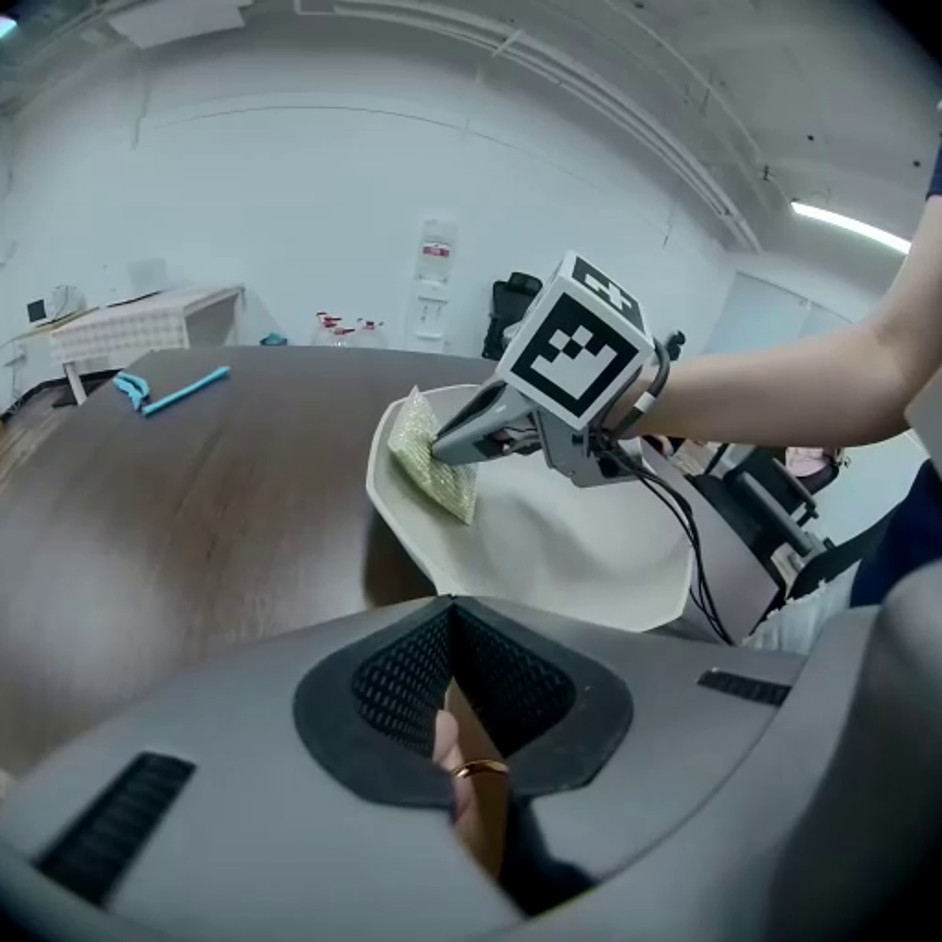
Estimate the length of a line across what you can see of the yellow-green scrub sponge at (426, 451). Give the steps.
Physical size: about 12.1 cm
Edge pixels: (400, 414), (472, 514)
Apparent size = sqrt((472 - 400)^2 + (514 - 414)^2) = 123 px
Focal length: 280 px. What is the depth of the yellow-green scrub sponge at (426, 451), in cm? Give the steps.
Depth = focal length * physical size / apparent size = 280 * 12.1 / 123 = 27.5 cm
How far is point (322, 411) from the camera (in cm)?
40.3
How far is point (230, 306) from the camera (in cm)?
170.6
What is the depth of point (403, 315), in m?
2.318
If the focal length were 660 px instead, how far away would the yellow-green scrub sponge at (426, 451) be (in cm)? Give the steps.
Depth = focal length * physical size / apparent size = 660 * 12.1 / 123 = 64.9 cm
